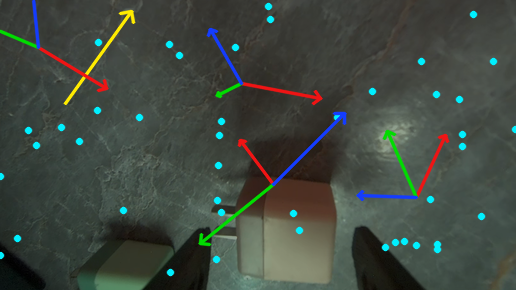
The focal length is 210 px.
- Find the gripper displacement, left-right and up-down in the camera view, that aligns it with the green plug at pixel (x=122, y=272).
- Left 3.5 in; down 1.6 in
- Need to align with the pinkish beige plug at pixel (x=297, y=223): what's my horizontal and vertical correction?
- Right 0.3 in; up 0.3 in
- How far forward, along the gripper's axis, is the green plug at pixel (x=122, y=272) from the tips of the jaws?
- ~0.4 in
